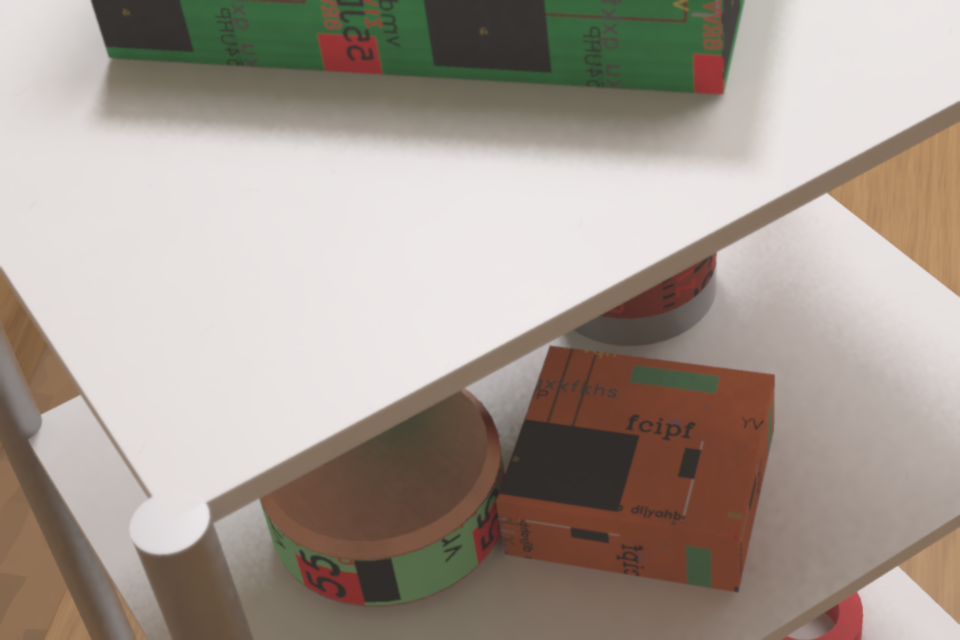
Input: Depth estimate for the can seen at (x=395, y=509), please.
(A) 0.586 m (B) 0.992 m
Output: A
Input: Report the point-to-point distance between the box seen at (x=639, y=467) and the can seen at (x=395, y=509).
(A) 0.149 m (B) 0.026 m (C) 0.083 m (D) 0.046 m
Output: C
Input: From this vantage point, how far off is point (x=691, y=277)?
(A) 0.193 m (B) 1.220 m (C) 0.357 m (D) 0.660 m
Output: D
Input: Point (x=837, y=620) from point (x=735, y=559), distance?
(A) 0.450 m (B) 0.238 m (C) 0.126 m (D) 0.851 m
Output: B
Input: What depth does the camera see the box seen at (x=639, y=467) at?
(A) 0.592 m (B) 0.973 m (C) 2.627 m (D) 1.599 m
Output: A
